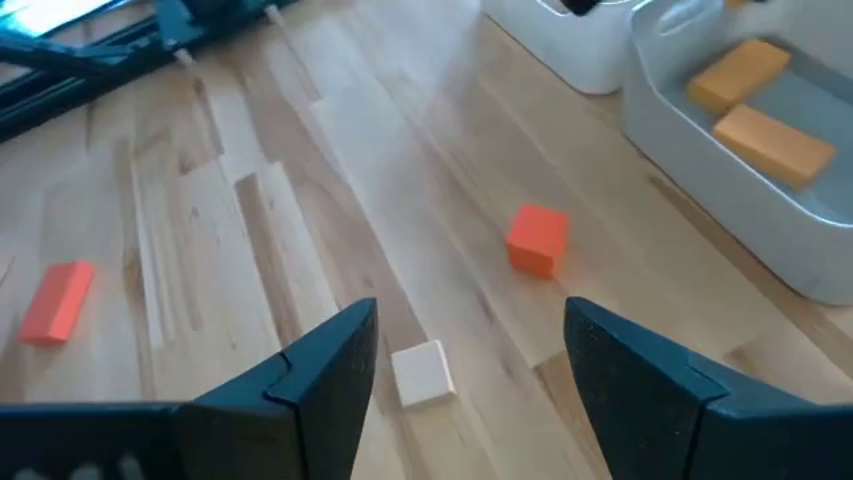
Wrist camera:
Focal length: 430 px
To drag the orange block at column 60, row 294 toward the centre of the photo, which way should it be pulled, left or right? right
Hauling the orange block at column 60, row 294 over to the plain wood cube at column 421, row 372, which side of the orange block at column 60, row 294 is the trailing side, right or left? left
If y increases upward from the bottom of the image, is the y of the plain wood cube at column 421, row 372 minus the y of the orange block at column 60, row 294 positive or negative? negative
